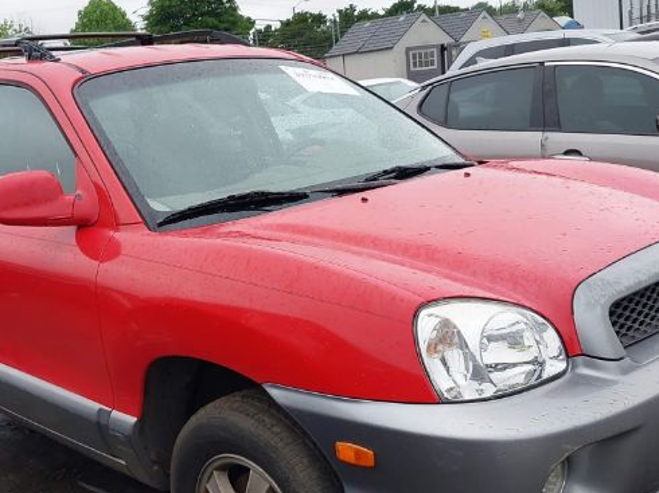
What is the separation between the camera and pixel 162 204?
9.97ft

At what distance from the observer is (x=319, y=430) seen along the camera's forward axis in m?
2.35

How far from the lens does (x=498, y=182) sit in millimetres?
3296

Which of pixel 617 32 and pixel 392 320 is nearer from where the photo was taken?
pixel 392 320

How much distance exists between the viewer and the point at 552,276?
2.45m

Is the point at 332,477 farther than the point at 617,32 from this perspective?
No

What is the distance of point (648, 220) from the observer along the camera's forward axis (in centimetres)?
289

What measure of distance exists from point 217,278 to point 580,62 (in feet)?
13.7

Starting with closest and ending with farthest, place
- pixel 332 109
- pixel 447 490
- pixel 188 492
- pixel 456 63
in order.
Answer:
pixel 447 490, pixel 188 492, pixel 332 109, pixel 456 63

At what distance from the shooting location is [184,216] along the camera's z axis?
2.99m

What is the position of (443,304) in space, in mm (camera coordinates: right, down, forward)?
(276, 141, 2304)

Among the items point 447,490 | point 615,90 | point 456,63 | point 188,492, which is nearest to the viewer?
point 447,490

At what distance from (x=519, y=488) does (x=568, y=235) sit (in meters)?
0.81

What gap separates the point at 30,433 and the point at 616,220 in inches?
130

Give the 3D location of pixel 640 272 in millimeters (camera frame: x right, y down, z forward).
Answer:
(836, 70, 2581)

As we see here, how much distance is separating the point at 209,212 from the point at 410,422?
1.13 metres

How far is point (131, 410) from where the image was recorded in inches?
117

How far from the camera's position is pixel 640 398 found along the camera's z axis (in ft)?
7.69

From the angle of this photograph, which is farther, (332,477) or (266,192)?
(266,192)

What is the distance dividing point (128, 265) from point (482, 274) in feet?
3.63

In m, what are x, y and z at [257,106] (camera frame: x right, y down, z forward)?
(-0.28, -0.54, 3.63)

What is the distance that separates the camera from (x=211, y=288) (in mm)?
2614

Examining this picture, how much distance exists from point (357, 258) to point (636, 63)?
399cm
